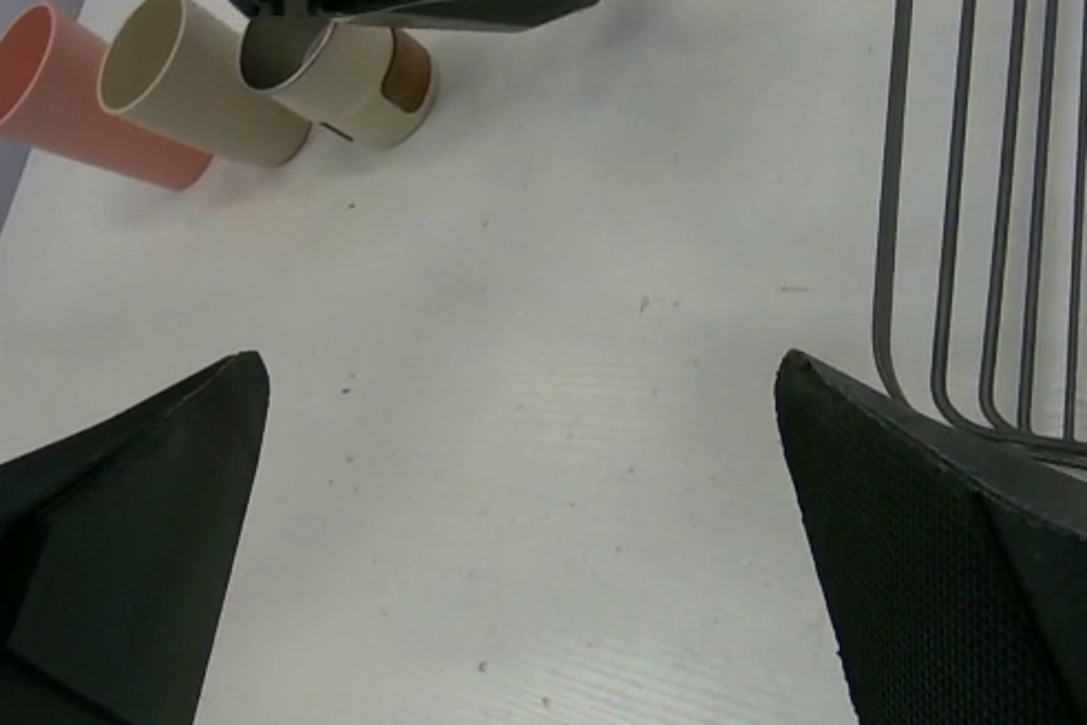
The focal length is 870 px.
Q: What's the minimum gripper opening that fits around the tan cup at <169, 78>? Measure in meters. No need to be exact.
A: About 0.07 meters.
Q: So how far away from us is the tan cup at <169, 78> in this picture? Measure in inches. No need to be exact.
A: About 18 inches.
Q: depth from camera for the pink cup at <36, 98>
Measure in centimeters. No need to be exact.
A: About 49 centimeters.
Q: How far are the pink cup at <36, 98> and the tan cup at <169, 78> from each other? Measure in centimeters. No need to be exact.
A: About 10 centimeters.
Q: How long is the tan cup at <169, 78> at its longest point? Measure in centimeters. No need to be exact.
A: About 12 centimeters.
